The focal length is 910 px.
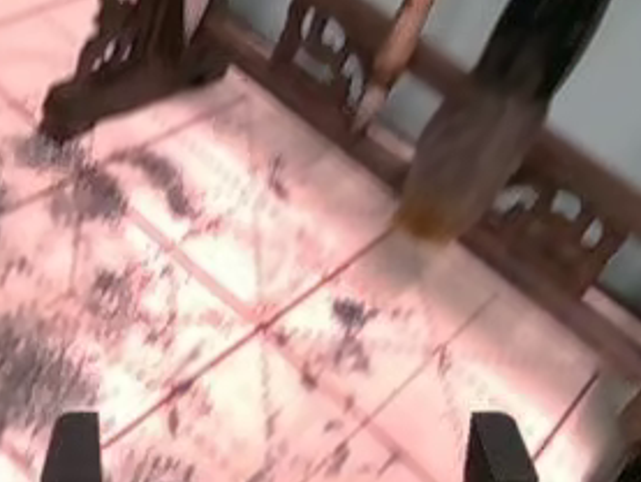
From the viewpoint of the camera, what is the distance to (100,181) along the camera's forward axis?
35.9 cm

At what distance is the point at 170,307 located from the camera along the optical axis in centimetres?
32.7

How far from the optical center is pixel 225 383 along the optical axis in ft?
1.028

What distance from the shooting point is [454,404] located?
340 mm

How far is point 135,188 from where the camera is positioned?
362mm

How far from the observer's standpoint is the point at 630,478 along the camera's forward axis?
0.302 meters

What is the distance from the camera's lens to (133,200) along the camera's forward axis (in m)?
0.357

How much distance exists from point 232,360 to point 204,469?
0.141 ft

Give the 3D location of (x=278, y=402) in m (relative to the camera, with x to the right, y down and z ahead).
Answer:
(-0.015, 0.054, 0.315)

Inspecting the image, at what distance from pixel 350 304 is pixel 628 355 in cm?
10.2

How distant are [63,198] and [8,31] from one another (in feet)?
0.350

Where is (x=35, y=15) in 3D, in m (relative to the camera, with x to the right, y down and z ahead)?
(-0.135, -0.107, 0.416)

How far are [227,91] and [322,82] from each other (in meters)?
0.095

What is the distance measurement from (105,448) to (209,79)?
193 mm

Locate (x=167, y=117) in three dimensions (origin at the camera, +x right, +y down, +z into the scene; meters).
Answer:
(-0.068, -0.055, 0.398)

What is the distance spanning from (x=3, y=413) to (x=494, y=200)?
164 mm

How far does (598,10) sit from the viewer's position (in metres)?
0.247

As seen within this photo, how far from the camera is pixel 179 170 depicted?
37.7 cm
